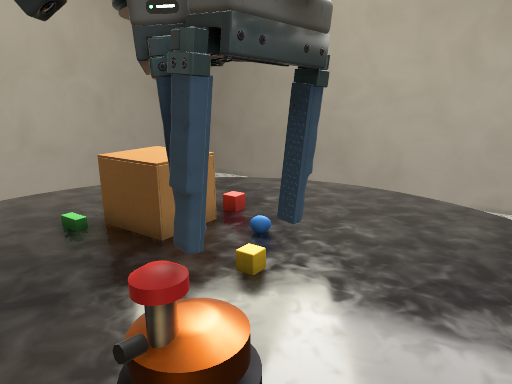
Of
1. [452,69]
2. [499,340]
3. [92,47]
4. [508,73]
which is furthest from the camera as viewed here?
[92,47]

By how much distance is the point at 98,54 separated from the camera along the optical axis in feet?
11.90

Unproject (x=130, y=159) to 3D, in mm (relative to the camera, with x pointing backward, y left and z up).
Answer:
(-555, 183, 47)

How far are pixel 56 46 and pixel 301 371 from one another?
376.4cm

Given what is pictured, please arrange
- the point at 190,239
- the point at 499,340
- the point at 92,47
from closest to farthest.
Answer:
the point at 190,239, the point at 499,340, the point at 92,47

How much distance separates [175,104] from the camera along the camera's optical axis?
0.651ft

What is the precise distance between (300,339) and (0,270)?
37.6 centimetres

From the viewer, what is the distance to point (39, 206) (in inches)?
28.58

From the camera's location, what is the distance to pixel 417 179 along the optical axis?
3366mm

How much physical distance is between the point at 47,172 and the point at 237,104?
2.07 metres

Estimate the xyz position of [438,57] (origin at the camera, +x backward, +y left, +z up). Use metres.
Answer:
(-3.072, -1.473, 1.085)

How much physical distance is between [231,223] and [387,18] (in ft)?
10.61

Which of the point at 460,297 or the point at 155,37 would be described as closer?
the point at 155,37

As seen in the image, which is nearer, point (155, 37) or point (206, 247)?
point (155, 37)

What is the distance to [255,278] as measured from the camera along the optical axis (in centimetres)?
43.8

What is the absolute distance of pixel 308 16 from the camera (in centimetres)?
21.6

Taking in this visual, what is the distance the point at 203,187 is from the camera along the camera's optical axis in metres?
0.21

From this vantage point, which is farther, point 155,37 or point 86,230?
point 86,230

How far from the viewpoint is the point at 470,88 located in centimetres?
298.9

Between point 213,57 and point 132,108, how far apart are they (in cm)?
407.4

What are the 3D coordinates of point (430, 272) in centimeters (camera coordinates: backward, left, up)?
(-44.9, -20.6, -9.5)

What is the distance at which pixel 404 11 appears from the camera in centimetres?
314.5

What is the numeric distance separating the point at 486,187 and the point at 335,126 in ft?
4.58
